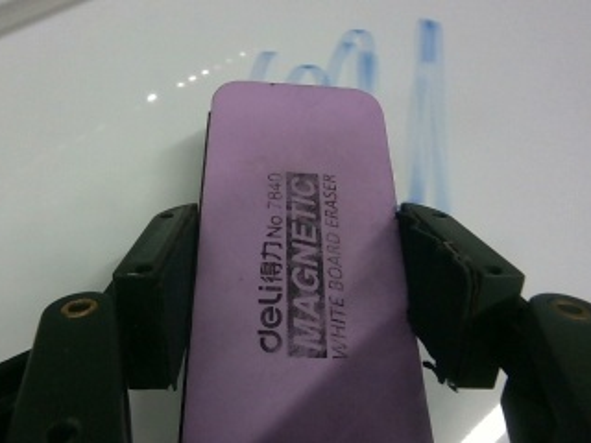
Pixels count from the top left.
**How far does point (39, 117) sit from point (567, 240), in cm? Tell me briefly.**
Roughly 19.0 cm.

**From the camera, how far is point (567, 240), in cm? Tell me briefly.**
Around 14.2 cm.

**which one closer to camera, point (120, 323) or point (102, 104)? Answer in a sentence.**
Point (120, 323) is the nearer one.

